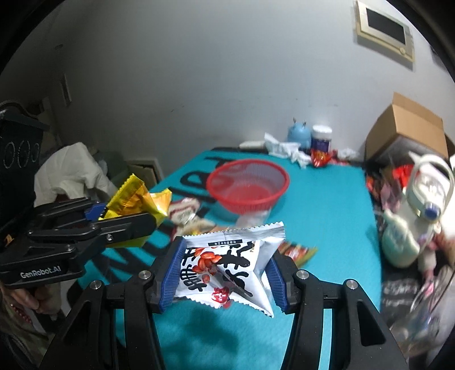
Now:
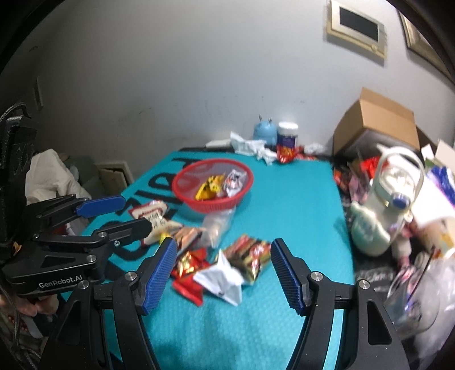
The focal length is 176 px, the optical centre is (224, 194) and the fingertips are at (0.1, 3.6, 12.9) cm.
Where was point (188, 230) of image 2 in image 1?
[220, 229]
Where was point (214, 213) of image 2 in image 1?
[248, 214]
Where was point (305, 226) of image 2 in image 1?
[337, 232]
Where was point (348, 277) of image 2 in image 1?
[375, 287]
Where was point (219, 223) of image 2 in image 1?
[252, 224]
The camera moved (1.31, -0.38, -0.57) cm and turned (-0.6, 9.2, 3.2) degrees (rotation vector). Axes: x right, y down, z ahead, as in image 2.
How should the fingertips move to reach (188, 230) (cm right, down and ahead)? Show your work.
Match in image 1: (220, 229)
Lens distortion: small
With the camera's turn undone = (220, 229) rotated by (0.6, -9.2, -3.2) degrees = (193, 229)
Disparity in x = 193 - 188 = 5 px, too small to triangulate
Depth ≈ 29.4 cm
Right of the camera ≈ -6.2 cm
Down from the camera ≈ 6.2 cm
Offset = (right, down, depth) - fingertips = (-6.2, 6.2, 29.4) - (0.1, 3.6, 12.9) = (-6.3, 2.6, 16.5) cm
Would the fingertips close on that exact spot? no
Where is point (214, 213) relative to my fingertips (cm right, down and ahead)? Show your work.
Match in image 1: (248, 214)
Lens distortion: small
With the camera's turn undone = (248, 214) rotated by (0.6, -9.2, -3.2) degrees = (221, 211)
Disparity in x = 221 - 214 = 7 px, too small to triangulate
Depth ≈ 32.3 cm
Right of the camera = (x - centre x) × depth / focal length = (214 - 224) × 32.3 / 176 = -1.8 cm
Down from the camera = (y - centre y) × depth / focal length = (213 - 194) × 32.3 / 176 = 3.5 cm
Offset = (right, down, depth) - fingertips = (-1.8, 3.5, 32.3) - (0.1, 3.6, 12.9) = (-1.9, -0.1, 19.4) cm
Would the fingertips close on that exact spot? no
